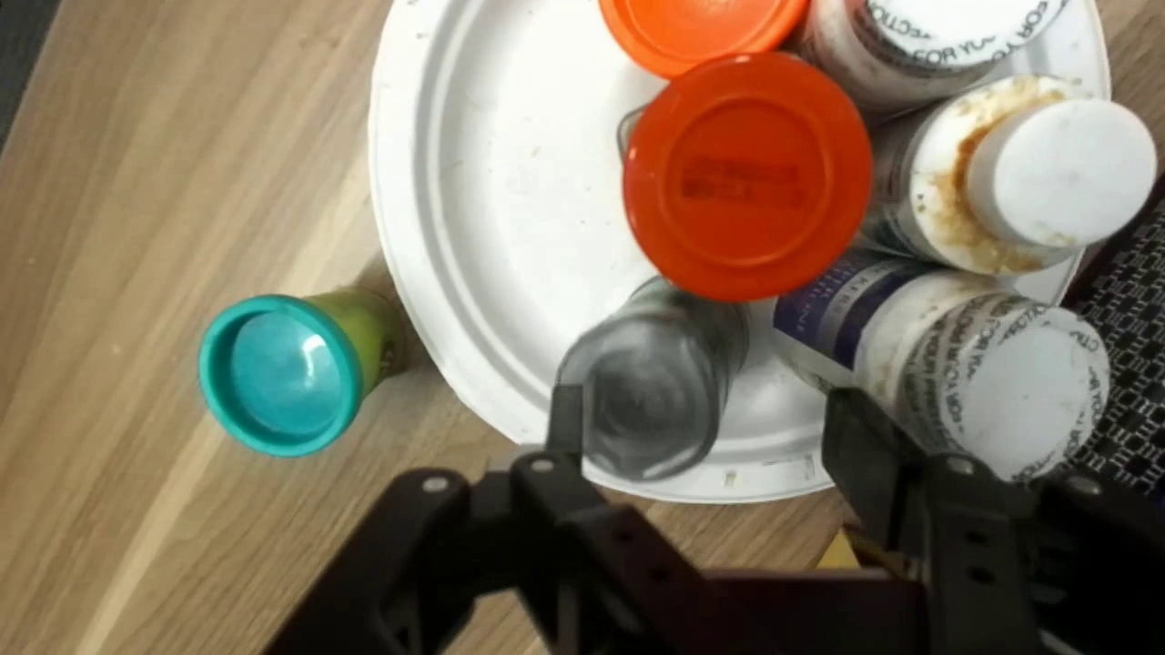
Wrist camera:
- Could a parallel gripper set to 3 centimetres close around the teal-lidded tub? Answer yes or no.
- No.
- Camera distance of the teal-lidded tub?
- 21 centimetres.
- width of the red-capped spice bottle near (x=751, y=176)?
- 4 centimetres.
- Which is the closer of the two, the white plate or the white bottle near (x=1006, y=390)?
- The white bottle.
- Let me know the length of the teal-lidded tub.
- 7 centimetres.
